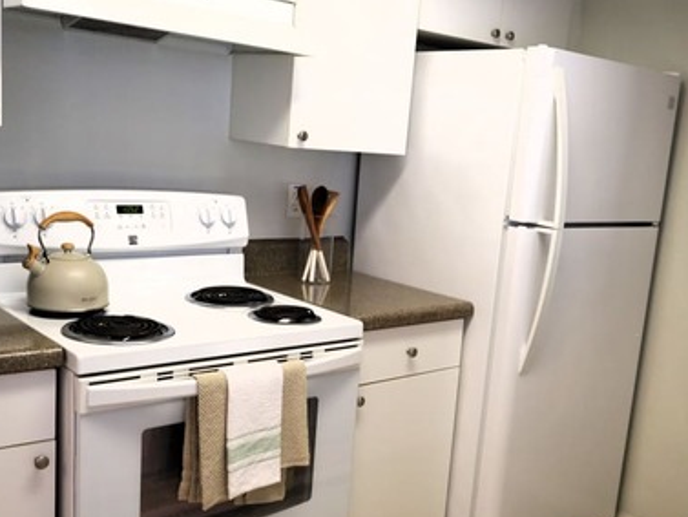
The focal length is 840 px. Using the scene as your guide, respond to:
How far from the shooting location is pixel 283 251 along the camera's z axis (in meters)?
2.87

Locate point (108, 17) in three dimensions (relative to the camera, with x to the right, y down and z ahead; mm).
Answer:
(-508, -520, 1879)

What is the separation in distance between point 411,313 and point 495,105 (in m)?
0.67

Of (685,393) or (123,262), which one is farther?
(685,393)

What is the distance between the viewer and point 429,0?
8.81ft

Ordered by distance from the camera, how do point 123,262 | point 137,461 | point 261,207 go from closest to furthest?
point 137,461, point 123,262, point 261,207

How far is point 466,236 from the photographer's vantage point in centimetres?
261

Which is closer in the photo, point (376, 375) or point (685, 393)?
point (376, 375)

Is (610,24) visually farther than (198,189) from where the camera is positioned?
Yes

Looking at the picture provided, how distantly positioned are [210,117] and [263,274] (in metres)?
0.54

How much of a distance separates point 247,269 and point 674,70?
5.36ft

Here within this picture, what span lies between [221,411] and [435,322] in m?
0.87

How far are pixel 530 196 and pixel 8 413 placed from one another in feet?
4.94

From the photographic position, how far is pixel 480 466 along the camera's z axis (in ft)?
8.66

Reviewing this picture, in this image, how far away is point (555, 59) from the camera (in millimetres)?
2385

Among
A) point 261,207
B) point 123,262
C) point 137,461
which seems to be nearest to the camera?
point 137,461

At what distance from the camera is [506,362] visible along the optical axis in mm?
2533

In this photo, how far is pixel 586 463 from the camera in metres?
2.89

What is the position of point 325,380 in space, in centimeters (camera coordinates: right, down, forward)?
(-5, 32, 215)

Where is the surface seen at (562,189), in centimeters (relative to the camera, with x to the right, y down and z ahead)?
(64, -20, 243)

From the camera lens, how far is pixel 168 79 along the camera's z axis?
99.9 inches

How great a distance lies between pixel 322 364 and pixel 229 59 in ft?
3.54

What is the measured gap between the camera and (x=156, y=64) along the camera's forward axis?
2503 millimetres
